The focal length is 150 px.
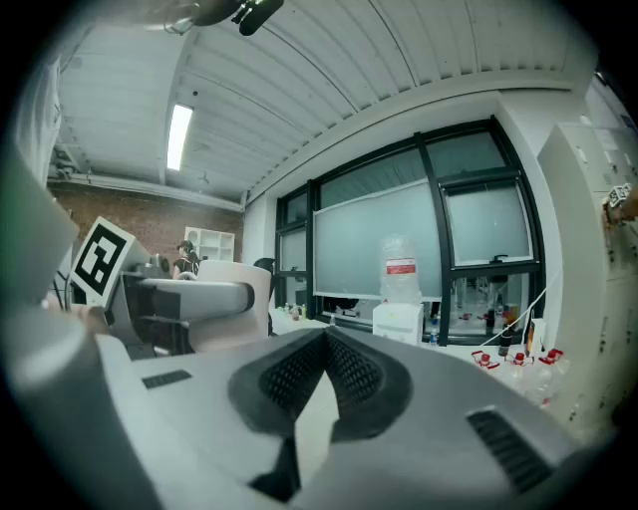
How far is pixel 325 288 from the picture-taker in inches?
80.51

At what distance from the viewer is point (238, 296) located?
10.6cm

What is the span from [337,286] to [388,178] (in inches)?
58.45

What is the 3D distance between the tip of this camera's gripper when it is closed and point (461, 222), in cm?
159.3

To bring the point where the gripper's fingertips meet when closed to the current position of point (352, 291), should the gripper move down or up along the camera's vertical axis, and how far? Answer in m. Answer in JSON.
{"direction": "down", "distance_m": 0.407}

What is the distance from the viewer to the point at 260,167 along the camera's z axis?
7.638 ft

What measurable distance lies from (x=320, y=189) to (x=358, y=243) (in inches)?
46.57

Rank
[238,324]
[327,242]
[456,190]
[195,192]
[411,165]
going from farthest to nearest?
[195,192]
[327,242]
[411,165]
[456,190]
[238,324]

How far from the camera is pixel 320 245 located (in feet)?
7.046

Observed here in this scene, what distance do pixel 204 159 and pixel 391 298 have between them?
314.1 cm

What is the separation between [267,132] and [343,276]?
214.2 cm

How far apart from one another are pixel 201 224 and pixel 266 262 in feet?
8.095

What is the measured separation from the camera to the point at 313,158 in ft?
6.178

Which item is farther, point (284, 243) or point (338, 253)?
point (284, 243)

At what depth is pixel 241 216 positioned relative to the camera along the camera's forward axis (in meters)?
3.366

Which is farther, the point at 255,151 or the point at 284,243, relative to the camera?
the point at 284,243

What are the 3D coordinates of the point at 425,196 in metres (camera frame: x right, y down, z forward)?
(1.032, -0.571, 1.286)

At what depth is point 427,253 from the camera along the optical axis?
1263mm

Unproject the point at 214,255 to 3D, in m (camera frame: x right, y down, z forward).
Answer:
(-2.195, 0.042, 2.687)

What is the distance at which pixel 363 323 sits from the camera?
1702 millimetres

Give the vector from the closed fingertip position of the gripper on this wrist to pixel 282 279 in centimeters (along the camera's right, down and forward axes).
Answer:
(-74.5, 44.0, 266.1)

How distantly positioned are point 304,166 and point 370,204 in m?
1.124

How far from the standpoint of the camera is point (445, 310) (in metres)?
1.038

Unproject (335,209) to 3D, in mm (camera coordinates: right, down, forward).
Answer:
(181, -607, 2028)

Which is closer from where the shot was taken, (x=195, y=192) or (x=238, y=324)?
(x=238, y=324)

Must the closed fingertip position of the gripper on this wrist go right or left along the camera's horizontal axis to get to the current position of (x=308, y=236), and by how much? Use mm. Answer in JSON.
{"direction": "left", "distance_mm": 197}

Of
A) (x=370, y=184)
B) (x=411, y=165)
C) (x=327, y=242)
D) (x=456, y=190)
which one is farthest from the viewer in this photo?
(x=327, y=242)
